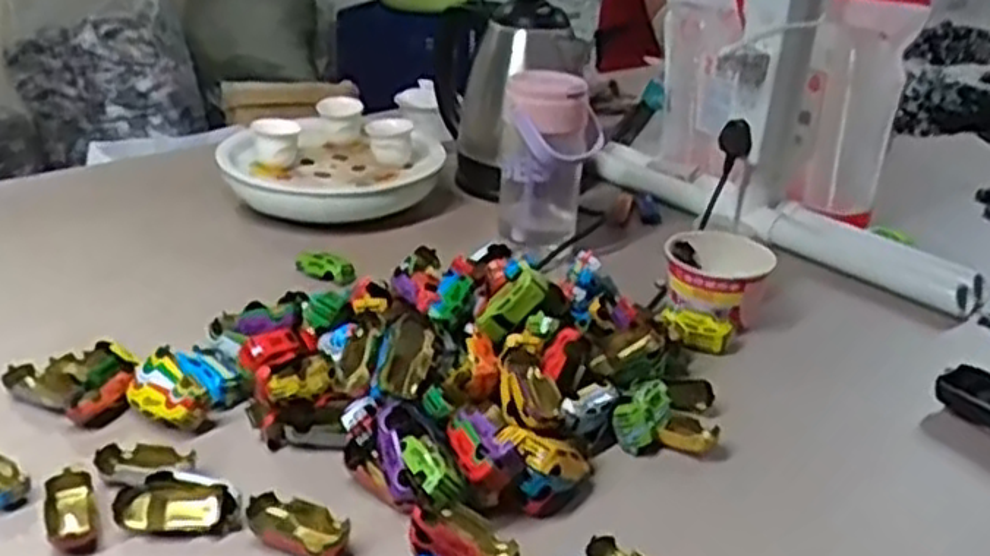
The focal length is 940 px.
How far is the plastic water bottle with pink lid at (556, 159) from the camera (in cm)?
92.3
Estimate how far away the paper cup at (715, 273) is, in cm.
85.2
